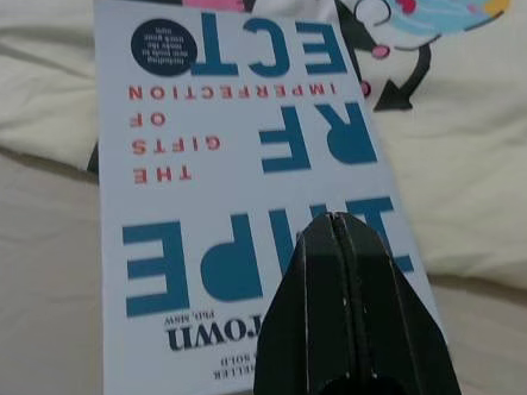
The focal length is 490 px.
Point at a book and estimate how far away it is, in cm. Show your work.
Position in the image: (238, 135)
Endpoints: (101, 208), (400, 200)
Size in the image = √((400 − 101)² + (208 − 200)²) = 299 px
Physical size ≈ 14.1 cm
Distance from the camera = focal length × physical size ÷ size in the image = 490 × 14.1 ÷ 299 = 23.1 cm
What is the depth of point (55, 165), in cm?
28.8
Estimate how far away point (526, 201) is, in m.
0.241
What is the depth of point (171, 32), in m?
0.262
